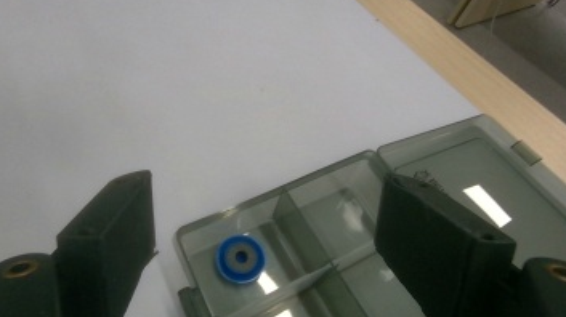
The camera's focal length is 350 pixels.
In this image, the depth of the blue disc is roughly 20.9 centimetres.
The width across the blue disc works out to 2.9 centimetres.
